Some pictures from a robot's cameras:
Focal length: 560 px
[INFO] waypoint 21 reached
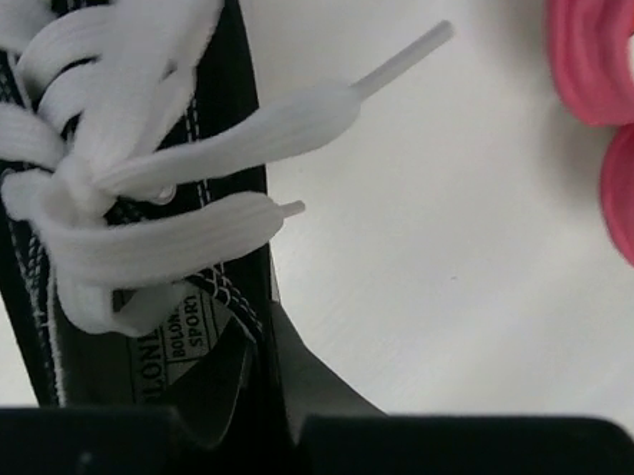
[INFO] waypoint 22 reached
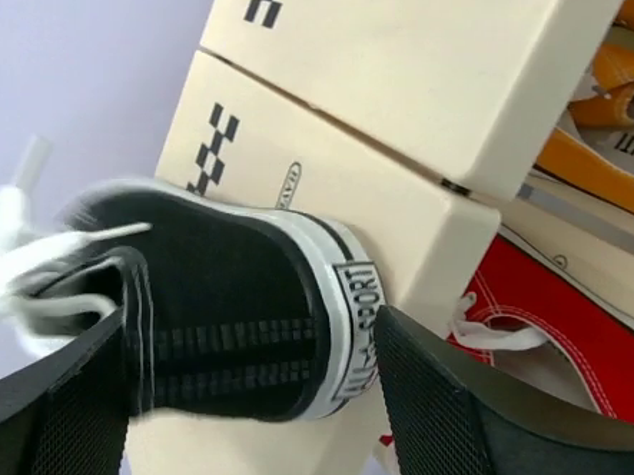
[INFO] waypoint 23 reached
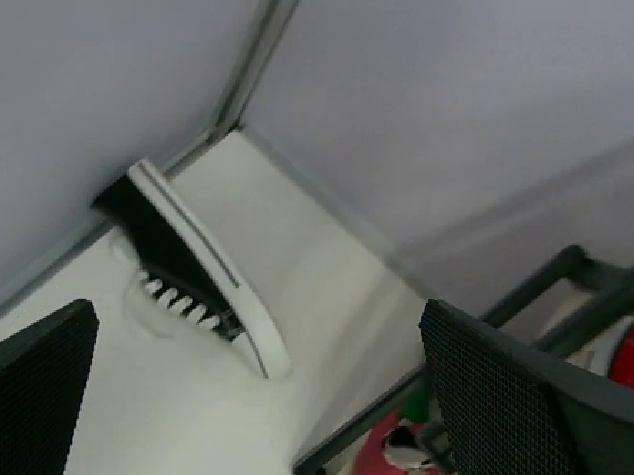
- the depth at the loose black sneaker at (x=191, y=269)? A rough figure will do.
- ~51 centimetres
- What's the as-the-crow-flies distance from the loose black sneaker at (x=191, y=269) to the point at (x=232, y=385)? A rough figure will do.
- ~12 centimetres
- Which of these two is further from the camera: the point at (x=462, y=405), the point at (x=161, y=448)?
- the point at (x=161, y=448)
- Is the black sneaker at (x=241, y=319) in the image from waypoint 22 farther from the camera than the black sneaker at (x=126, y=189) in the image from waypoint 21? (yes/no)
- yes
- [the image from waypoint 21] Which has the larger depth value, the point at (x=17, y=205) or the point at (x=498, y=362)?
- the point at (x=498, y=362)
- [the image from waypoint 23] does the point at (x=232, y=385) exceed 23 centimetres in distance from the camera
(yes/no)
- yes
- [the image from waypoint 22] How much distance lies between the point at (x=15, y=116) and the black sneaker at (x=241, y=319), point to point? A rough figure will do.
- ~34 centimetres
